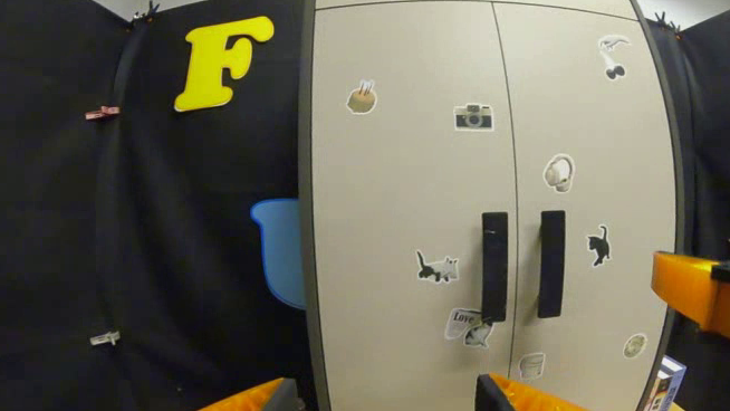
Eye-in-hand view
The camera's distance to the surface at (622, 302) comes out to 39 cm.
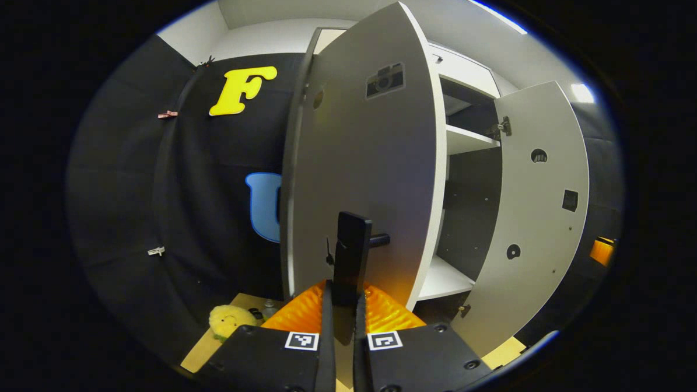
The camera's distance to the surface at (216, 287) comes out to 62 cm.
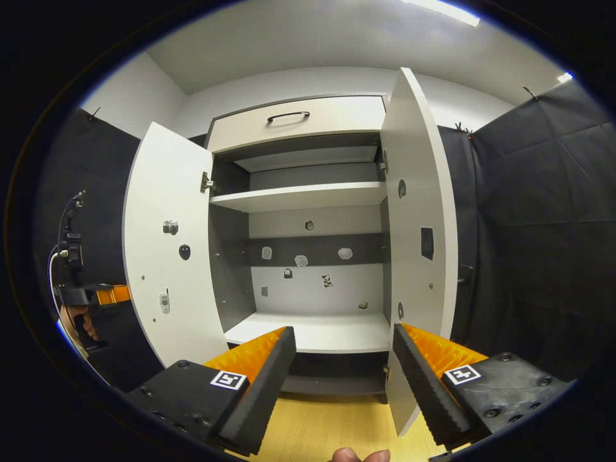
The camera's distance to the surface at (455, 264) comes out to 16 cm.
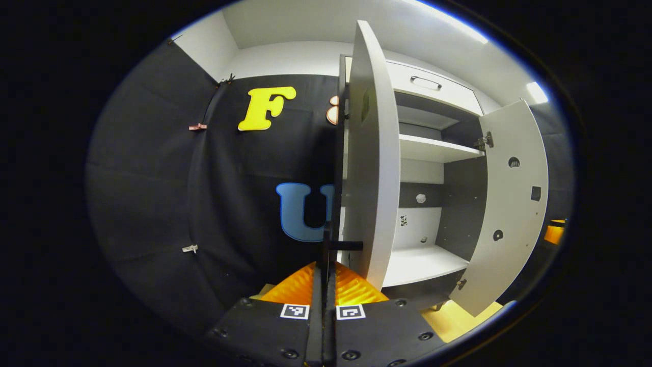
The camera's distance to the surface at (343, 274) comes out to 11 cm.
